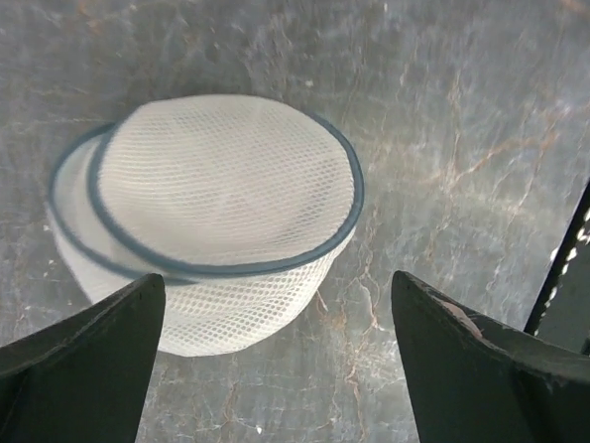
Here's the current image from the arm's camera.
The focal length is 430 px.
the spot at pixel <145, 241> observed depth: 8.3 inches
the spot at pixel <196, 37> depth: 12.5 inches
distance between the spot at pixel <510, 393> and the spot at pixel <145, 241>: 7.0 inches
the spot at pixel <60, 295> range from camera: 12.7 inches
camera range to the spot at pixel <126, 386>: 4.3 inches
